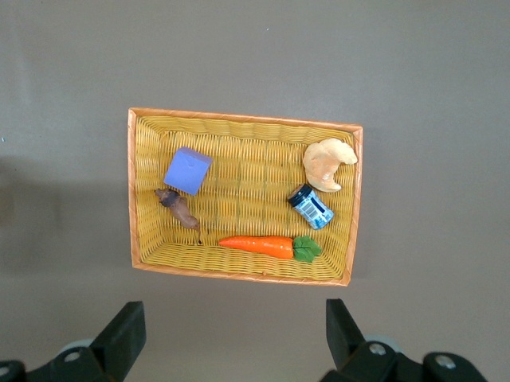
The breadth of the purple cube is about 2.4 inches.
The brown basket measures 15.4 inches across.
